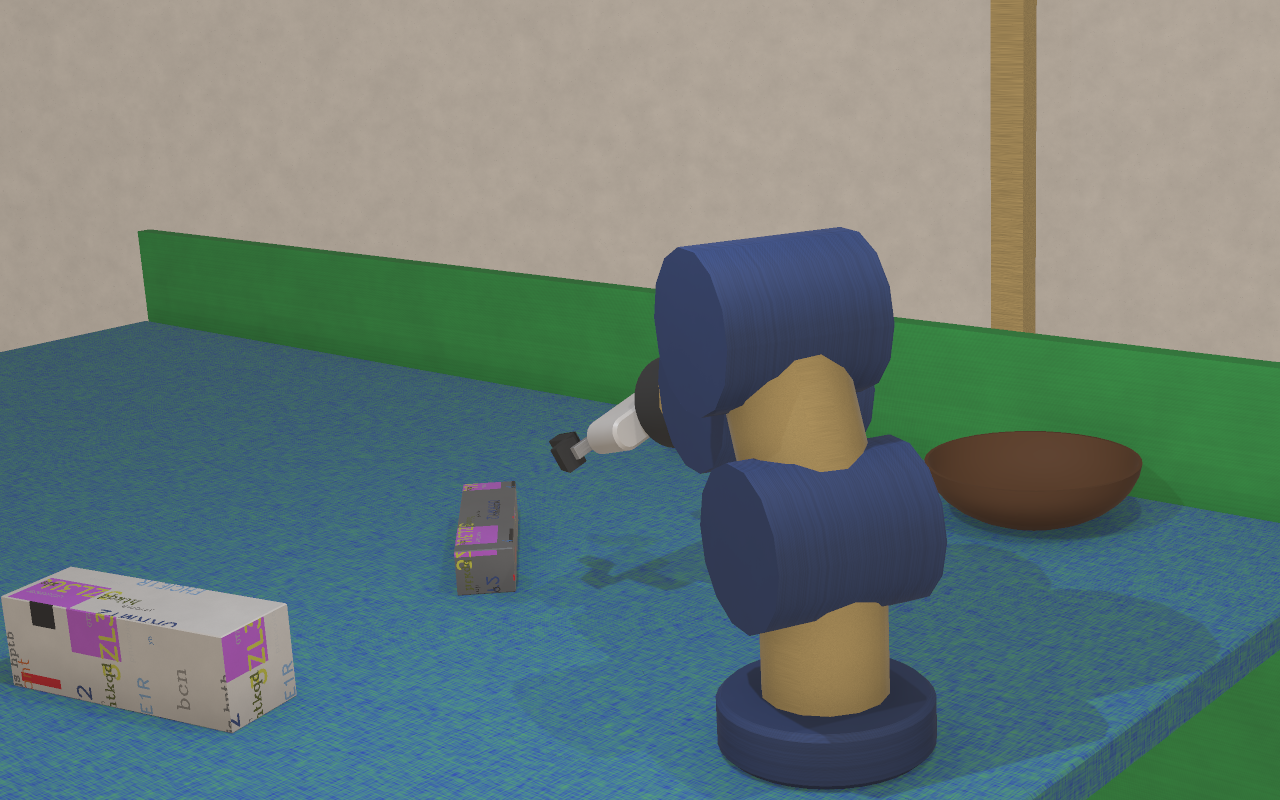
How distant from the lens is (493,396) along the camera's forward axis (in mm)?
1995

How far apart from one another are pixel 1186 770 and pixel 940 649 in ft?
1.520

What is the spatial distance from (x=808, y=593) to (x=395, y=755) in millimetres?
290

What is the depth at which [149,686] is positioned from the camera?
1183 millimetres

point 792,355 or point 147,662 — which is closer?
point 792,355

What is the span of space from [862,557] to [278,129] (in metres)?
3.298

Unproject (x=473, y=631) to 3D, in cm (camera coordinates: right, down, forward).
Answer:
(-12.2, 17.0, 130.8)

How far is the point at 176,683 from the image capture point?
1.169 meters

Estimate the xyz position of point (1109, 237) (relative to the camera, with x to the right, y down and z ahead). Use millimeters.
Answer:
(986, -341, 3734)

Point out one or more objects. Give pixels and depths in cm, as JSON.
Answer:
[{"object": "box", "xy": [487, 539], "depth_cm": 139.7}]

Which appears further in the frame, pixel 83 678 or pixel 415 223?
pixel 415 223

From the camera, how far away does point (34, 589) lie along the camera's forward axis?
1.245 metres

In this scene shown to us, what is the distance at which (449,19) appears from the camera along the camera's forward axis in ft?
12.910

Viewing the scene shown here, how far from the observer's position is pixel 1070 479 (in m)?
1.539

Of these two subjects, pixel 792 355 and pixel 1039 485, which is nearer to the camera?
pixel 792 355

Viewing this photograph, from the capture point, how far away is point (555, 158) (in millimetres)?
3961

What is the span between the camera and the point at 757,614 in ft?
3.385

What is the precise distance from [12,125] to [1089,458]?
3.371m
